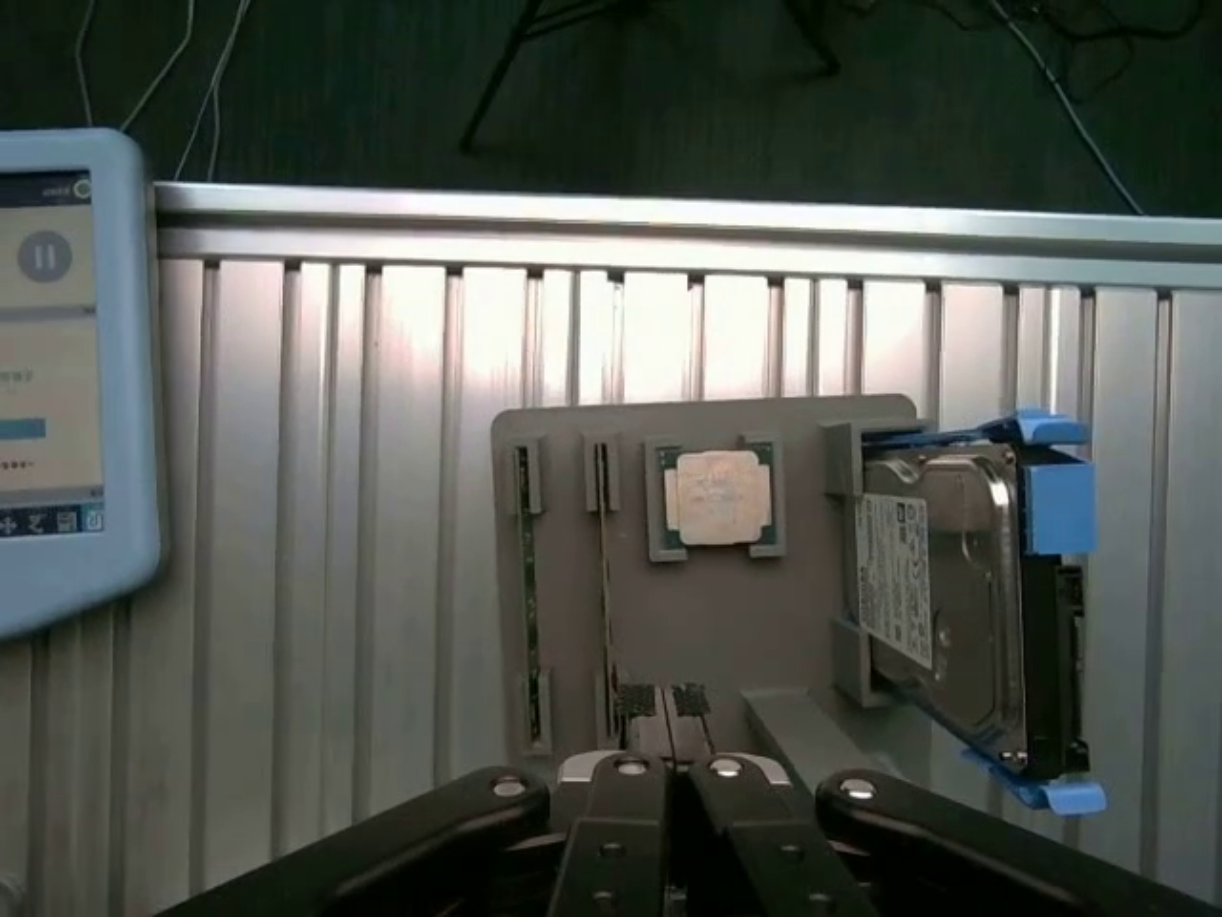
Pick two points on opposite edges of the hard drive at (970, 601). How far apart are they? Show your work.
Real span ≈ 9.9 cm
Edges: (964, 446), (977, 750)
Apparent span = √((977 − 964)² + (750 − 446)²) = 304 px
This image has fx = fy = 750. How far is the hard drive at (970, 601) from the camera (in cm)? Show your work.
Distance from the camera = focal length × real span / apparent span = 750 × 9.9 / 304 = 24.4 cm
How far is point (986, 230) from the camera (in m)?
0.375
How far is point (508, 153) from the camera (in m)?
1.210
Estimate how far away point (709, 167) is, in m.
1.217
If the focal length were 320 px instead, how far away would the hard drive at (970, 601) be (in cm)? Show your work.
Distance from the camera = focal length × real span / apparent span = 320 × 9.9 / 304 = 10.4 cm
